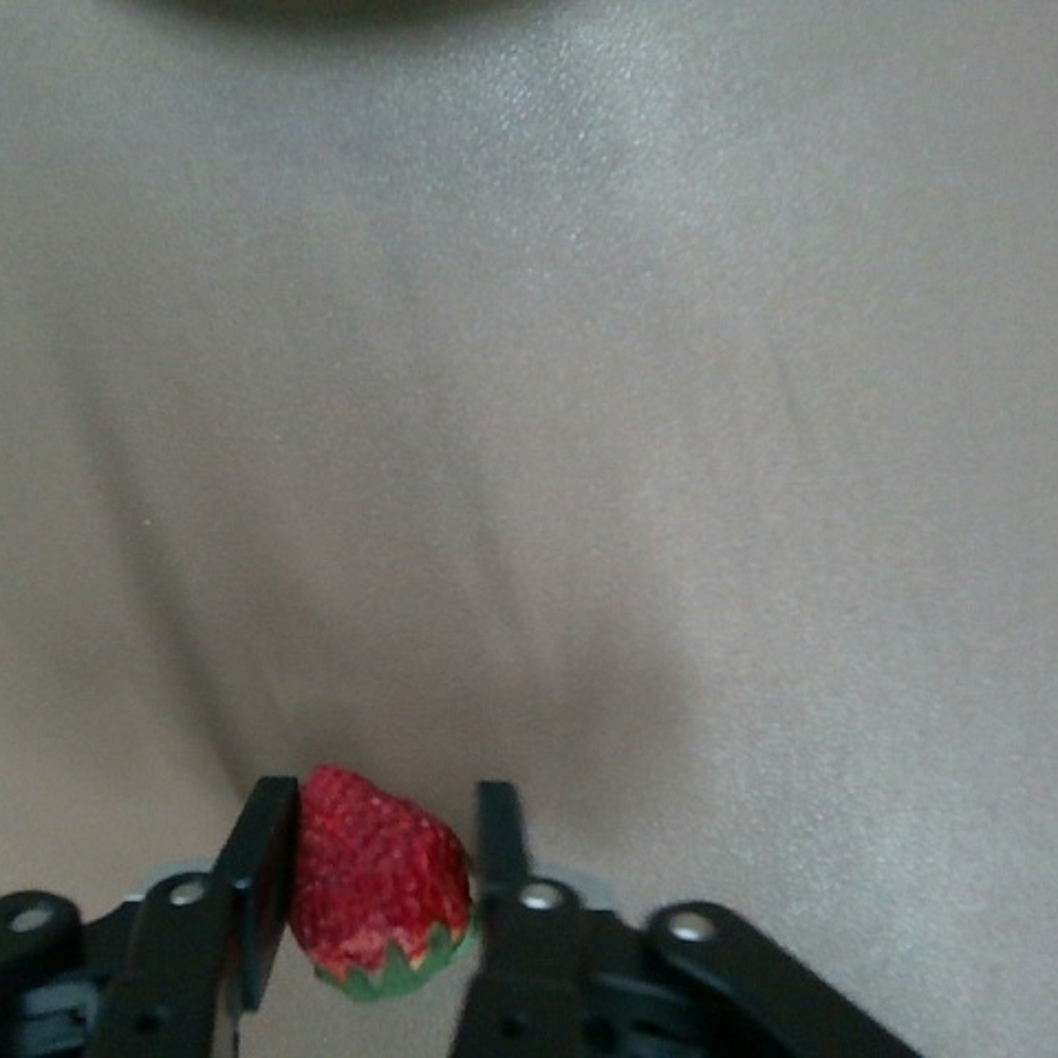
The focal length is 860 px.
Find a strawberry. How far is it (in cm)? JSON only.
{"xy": [375, 882], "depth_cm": 13.7}
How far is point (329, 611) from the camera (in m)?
0.158
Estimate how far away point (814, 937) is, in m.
0.147
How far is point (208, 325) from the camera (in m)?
0.159
